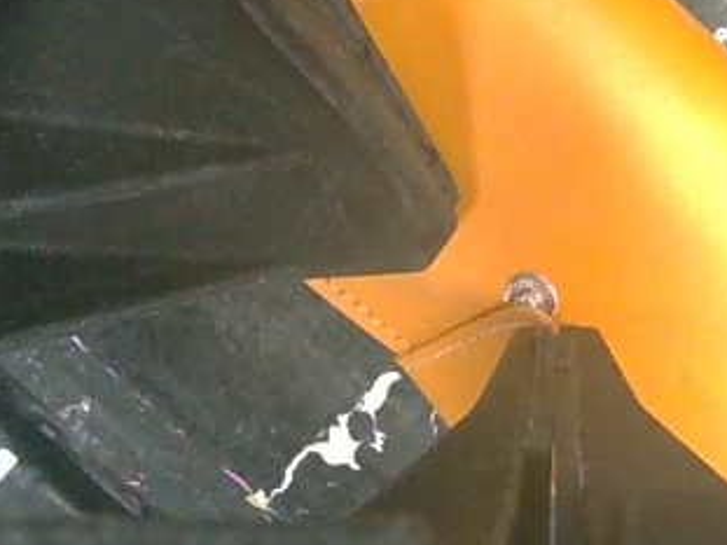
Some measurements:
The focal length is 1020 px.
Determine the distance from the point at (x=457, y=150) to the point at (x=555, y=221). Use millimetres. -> Roughly 18 mm.
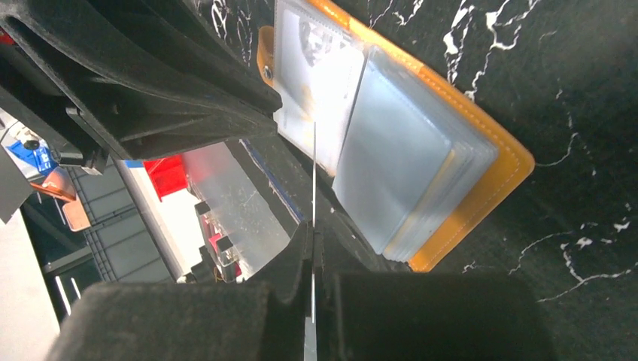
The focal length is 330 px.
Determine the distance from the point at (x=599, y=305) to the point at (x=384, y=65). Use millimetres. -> Roughly 123 mm.
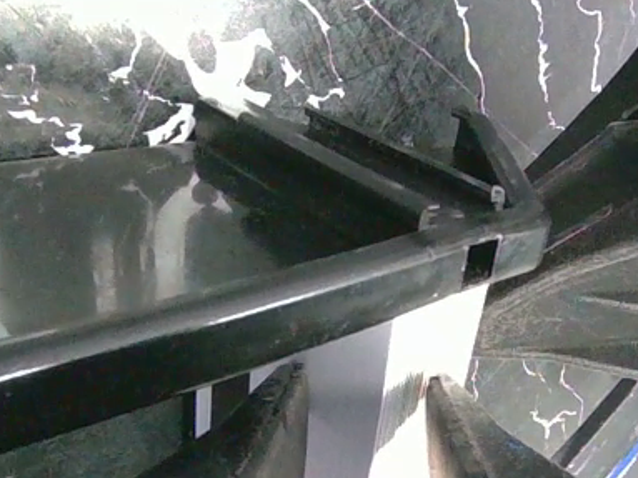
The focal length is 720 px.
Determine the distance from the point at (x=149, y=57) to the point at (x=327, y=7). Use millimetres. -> Roughly 43 mm.
